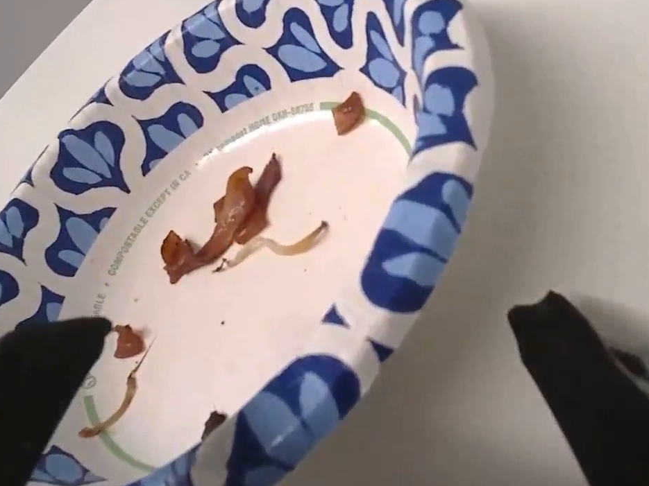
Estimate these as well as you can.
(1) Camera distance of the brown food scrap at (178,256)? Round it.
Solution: ~22 cm.
